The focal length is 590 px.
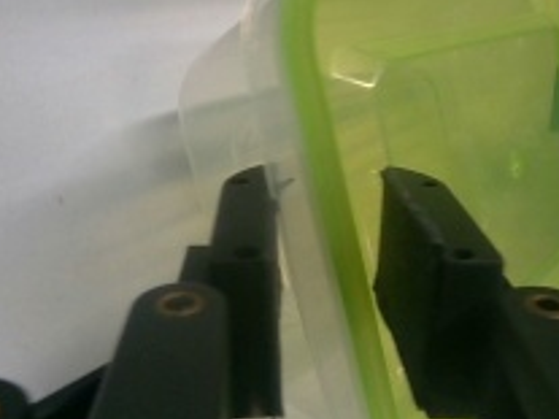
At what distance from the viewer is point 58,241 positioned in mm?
125

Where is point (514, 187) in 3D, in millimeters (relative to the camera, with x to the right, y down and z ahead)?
(74, -7, 182)

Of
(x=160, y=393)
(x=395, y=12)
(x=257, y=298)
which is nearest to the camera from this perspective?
(x=160, y=393)

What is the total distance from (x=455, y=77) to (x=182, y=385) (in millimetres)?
131

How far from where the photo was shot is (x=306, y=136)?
0.097 meters

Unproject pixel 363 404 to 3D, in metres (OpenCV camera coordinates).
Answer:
(0.015, 0.035, 0.104)

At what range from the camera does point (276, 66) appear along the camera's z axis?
9.7cm

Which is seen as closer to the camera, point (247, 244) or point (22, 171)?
point (247, 244)

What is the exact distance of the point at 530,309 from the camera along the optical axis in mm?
74

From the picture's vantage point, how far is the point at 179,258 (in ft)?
0.466

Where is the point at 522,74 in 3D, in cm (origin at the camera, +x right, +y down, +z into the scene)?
(7.4, -4.1, 17.8)

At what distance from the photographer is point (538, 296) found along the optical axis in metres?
0.077

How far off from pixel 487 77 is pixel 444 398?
114 millimetres

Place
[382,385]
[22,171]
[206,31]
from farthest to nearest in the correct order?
[206,31], [22,171], [382,385]

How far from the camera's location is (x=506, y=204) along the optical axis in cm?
18.1

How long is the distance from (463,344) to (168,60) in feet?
0.358

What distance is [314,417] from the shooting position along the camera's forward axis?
15.4cm

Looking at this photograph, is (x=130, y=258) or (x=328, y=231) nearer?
(x=328, y=231)

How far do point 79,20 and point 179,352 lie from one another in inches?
4.15

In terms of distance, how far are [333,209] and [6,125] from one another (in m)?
0.074

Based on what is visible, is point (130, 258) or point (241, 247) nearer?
point (241, 247)

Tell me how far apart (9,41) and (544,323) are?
0.121 meters

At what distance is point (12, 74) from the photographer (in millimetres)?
129
